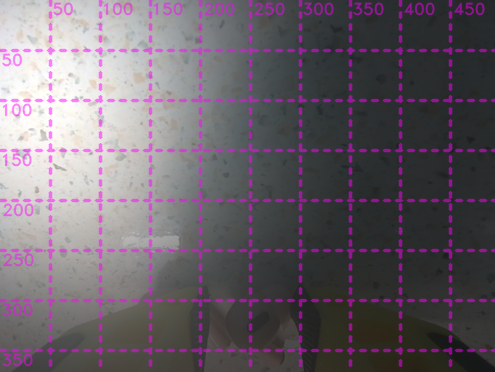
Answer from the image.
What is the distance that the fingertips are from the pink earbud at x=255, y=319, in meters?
0.007 meters
